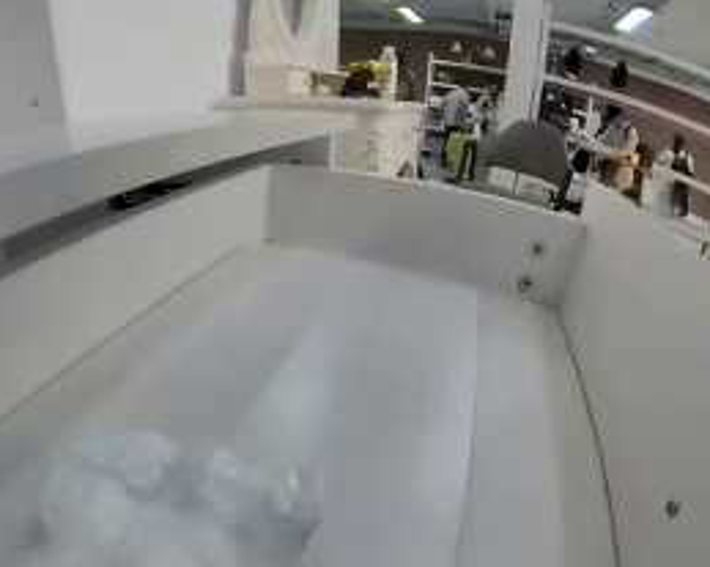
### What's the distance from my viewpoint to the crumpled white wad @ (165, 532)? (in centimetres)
approx. 8.3 cm

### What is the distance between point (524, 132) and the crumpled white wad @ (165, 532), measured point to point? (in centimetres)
approx. 265.0 cm

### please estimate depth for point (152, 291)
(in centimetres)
approx. 25.8 cm

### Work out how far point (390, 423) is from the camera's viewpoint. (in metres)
approx. 0.197 m

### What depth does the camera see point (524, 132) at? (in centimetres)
approx. 239.2 cm

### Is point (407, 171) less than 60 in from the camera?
no

